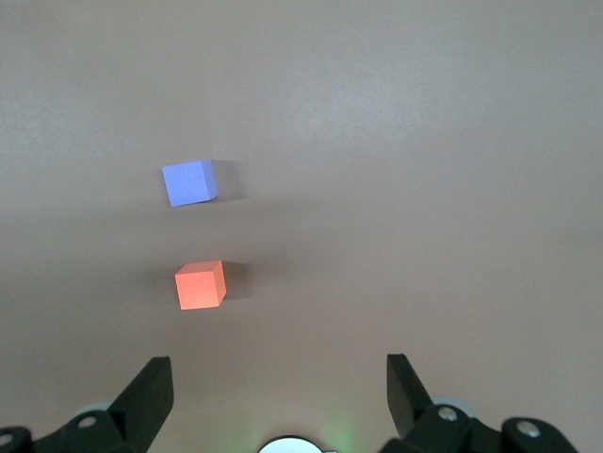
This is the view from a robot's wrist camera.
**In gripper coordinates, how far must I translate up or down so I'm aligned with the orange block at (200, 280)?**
down by 7.3 centimeters

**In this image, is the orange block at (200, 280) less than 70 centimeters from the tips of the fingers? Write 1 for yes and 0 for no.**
1

